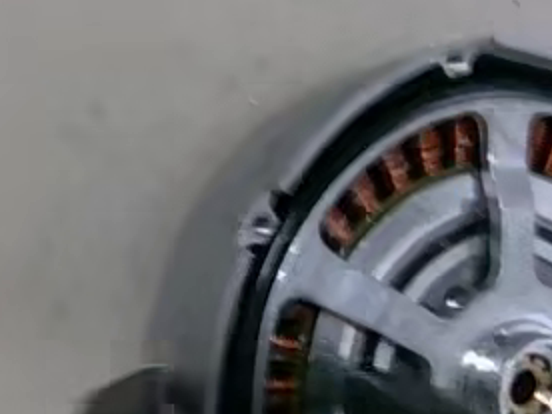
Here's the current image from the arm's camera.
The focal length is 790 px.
From the lens, the spoked rotor at (515,379) is about 11 centimetres away.
Between the spot at pixel (239,375) and the spot at pixel (223,67), the one closer to the camera is the spot at pixel (239,375).
The depth of the spot at pixel (199,193) is 12 centimetres.
